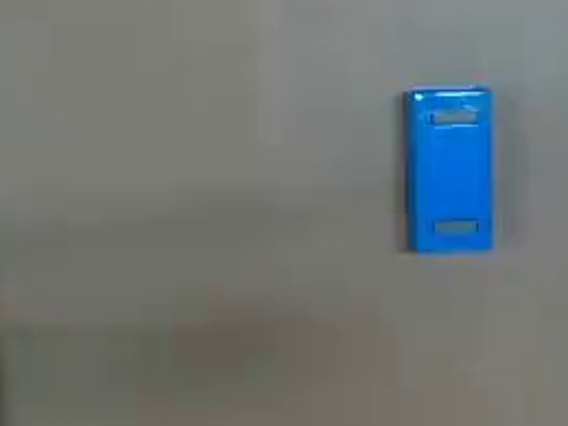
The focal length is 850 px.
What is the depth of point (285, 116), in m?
0.584
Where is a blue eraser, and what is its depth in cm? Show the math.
Position in the image: (446, 119)
Edges: (448, 88), (448, 252)
Apparent span = 252 - 88 = 164 px
Actual span ≈ 10.8 cm
Depth = focal length · actual span / apparent span = 850 · 10.8 / 164 = 56.0 cm
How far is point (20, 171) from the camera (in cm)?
58.9
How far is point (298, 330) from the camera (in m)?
0.599
